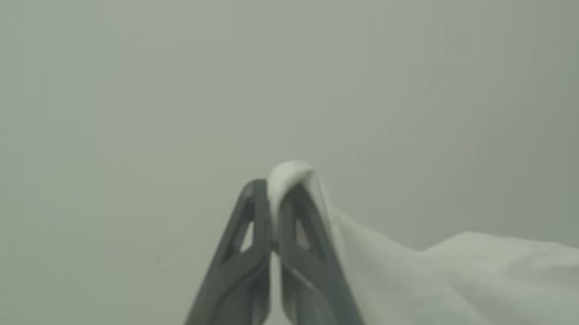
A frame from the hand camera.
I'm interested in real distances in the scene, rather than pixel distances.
> What's the spatial distance between the spot at pixel x=120, y=12 and the spot at pixel x=75, y=171?
15.4 cm
> If I drew a straight line from the spot at pixel x=504, y=13 to the spot at pixel x=405, y=4, how long would it be?
12.2 cm
> Estimate the camera's range to the spot at pixel x=58, y=79.
39.4 cm
> What distance separates the spot at pixel x=479, y=30 from the camera?
49.3 cm
> Is the spot at pixel x=405, y=4 nearer to the camera than the spot at pixel x=202, y=43, or the other way round?
the spot at pixel x=202, y=43
> What's the distance to the spot at pixel x=75, y=171 from the camera position?
42.1 cm
